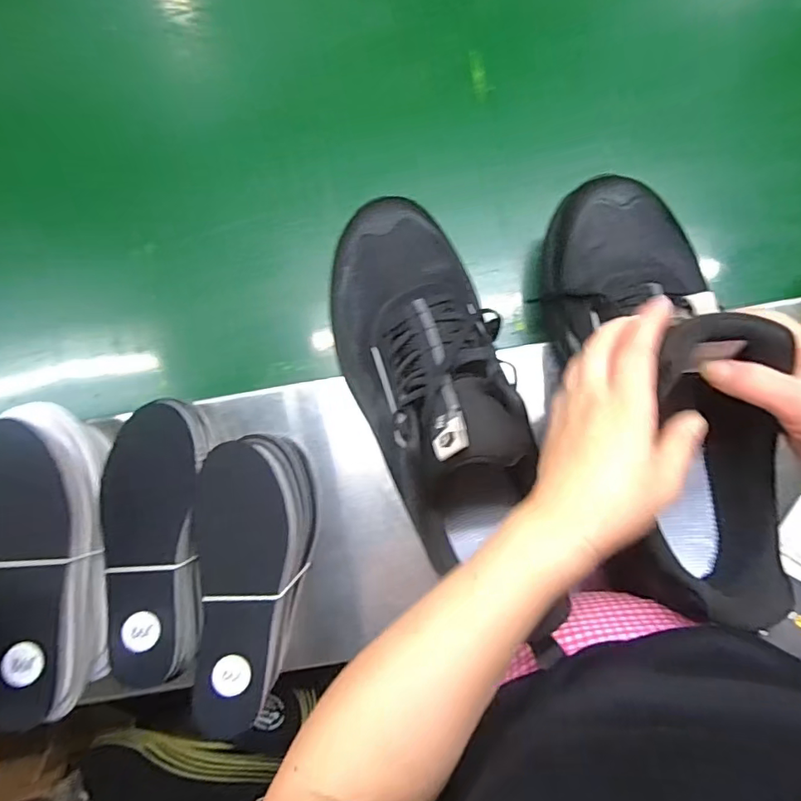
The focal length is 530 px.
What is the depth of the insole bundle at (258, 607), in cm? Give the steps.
Endpoints: (248, 435), (248, 733)
Real size ≈ 23.2 cm
Apparent size = 733 - 435 = 298 px
Distance from the camera = focal length * real size / apparent size = 530 * 23.2 / 298 = 41.3 cm
